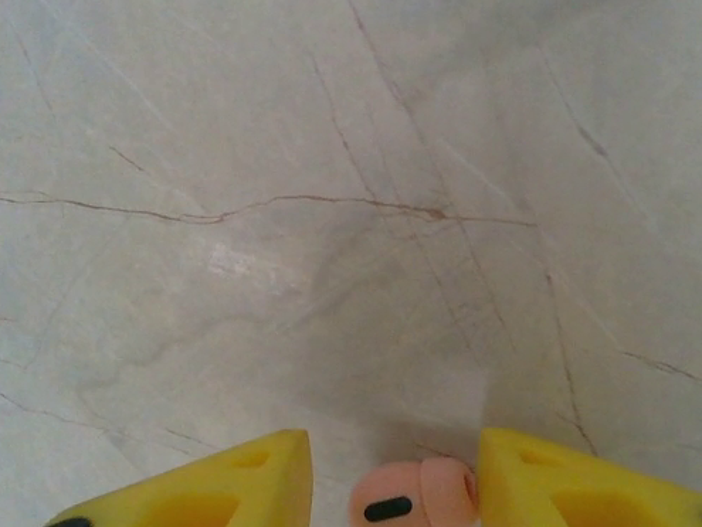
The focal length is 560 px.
**Estimate how far from the lens point x=331, y=179 is.**
0.085 m

**What's the length of the vector from point x=368, y=148 to point x=353, y=111?**
0.006 m

**Depth estimate for point x=26, y=125, please.**
0.097 m

